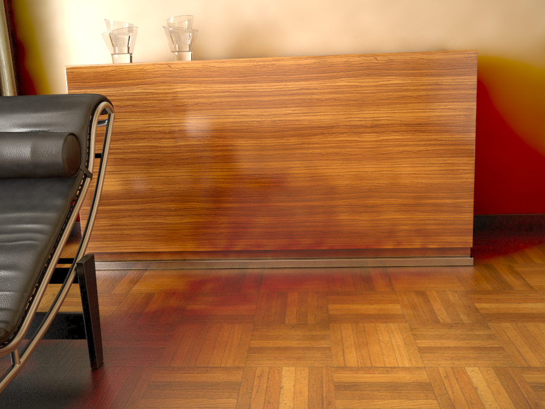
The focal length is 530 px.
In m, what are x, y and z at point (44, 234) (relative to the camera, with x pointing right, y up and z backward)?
(-0.60, -0.08, -1.42)

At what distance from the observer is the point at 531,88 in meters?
2.49

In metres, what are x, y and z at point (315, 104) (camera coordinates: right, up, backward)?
(0.17, 0.40, -2.14)

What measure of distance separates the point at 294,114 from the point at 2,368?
1340mm

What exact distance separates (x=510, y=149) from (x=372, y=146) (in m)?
0.84

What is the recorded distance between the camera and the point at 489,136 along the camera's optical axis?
256 cm

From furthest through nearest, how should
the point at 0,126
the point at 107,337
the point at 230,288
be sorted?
the point at 230,288, the point at 107,337, the point at 0,126

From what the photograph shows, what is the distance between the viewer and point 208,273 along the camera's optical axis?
2318mm

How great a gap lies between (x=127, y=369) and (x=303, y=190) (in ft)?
3.25

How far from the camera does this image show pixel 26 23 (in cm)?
257

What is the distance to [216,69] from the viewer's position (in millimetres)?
2134

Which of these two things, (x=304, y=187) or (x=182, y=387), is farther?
(x=304, y=187)

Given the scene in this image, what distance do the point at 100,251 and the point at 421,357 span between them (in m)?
1.43

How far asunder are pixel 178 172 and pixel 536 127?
1.71 meters

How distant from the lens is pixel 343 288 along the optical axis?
6.94 ft

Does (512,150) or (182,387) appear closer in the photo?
(182,387)

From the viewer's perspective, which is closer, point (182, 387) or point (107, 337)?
point (182, 387)

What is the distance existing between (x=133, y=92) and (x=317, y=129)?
77cm

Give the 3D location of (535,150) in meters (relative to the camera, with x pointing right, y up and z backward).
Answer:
(1.27, 0.26, -2.57)

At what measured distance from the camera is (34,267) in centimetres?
135

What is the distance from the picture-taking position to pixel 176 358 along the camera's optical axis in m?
1.68

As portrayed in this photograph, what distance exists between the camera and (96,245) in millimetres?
2368

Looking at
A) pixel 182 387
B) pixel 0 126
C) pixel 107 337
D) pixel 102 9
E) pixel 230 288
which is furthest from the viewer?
pixel 102 9
